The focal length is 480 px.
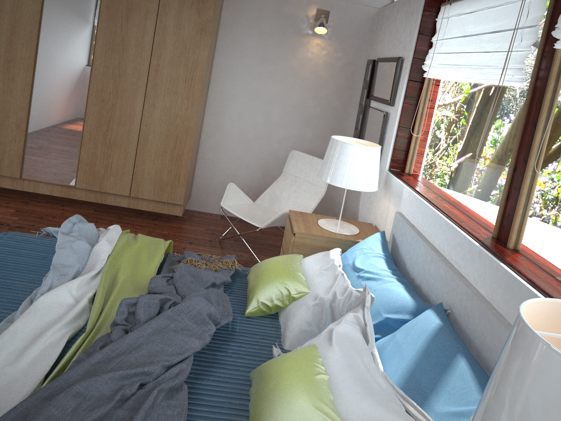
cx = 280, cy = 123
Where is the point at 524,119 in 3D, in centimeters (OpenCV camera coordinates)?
(104, -2, 205)

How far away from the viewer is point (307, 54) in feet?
14.6

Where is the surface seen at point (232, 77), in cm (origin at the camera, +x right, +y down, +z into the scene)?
(-44, -43, 443)

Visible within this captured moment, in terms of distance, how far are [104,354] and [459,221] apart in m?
1.62

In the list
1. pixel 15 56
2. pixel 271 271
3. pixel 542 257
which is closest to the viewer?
pixel 542 257

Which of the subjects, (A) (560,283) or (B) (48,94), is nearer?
(A) (560,283)

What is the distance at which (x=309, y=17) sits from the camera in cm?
440

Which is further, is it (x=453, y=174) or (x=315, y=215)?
(x=315, y=215)

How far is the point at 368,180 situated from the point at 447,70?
82 cm

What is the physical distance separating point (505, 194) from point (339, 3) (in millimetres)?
2744

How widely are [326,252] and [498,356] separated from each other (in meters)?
1.14

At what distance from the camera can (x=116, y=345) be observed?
1.64 meters

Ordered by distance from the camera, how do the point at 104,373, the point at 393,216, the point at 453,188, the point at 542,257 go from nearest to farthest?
the point at 104,373 < the point at 542,257 < the point at 453,188 < the point at 393,216

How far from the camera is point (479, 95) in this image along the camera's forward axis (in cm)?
252

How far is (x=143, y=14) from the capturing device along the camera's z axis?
3.74 meters

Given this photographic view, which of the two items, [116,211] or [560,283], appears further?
[116,211]

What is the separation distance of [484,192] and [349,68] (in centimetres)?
236

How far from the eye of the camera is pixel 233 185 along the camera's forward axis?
3.95m

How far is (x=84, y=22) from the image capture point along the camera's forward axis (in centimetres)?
373

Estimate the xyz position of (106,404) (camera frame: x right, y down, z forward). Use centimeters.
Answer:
(-50, 80, 136)

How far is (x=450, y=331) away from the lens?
184 centimetres

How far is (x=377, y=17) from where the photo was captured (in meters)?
4.43

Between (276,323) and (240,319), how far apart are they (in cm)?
17
